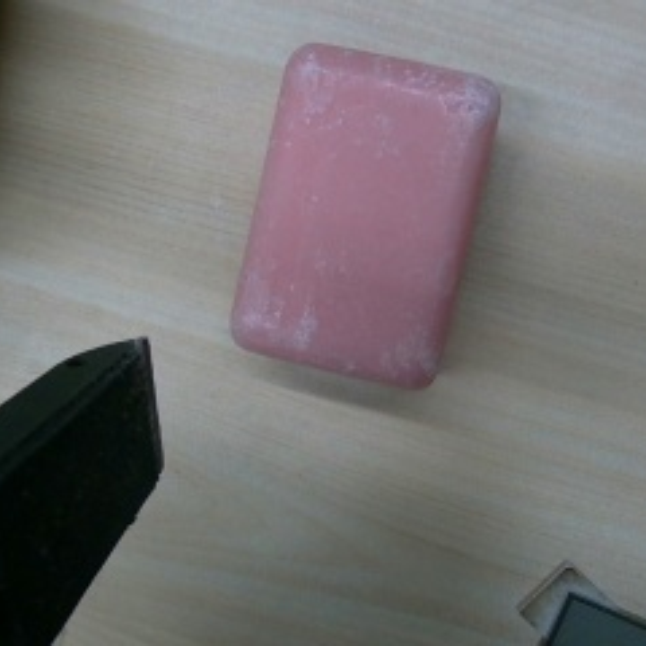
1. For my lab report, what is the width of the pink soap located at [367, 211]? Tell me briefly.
Side to side, the width of the pink soap located at [367, 211] is about 5.0 centimetres.
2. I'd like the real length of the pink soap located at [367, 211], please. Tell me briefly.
The longest visible dimension of the pink soap located at [367, 211] is 7.4 centimetres.
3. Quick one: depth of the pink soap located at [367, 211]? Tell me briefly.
The estimated depth of the pink soap located at [367, 211] from the camera is 13.6 centimetres.
